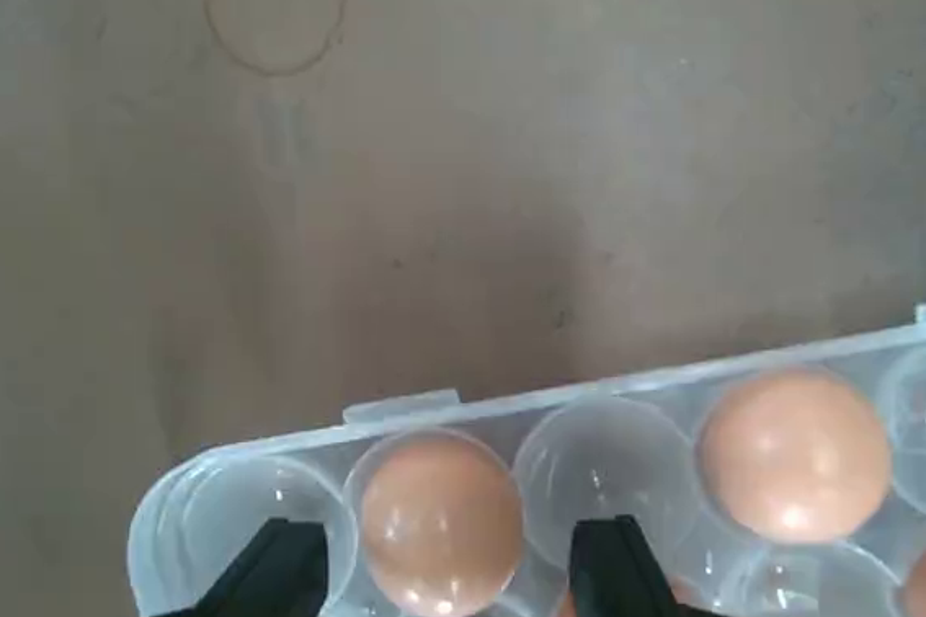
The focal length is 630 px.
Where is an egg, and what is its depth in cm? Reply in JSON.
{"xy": [794, 452], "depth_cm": 14.3}
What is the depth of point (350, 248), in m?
0.192
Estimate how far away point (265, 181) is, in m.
0.191
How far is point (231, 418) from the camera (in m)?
0.201
